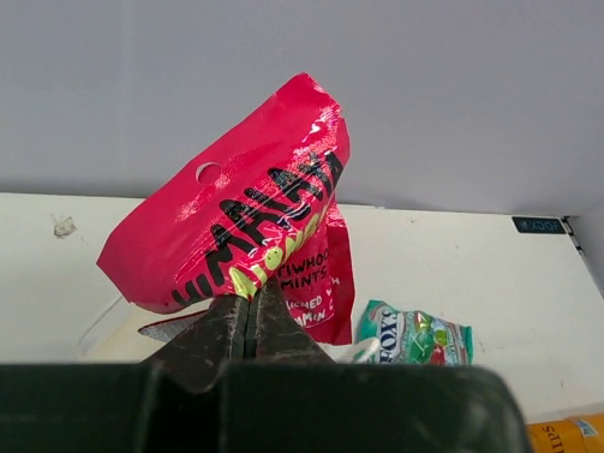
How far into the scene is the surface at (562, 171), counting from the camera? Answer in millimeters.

~768 mm

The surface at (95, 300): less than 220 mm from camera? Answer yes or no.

No

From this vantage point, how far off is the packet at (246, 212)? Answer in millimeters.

~129 mm

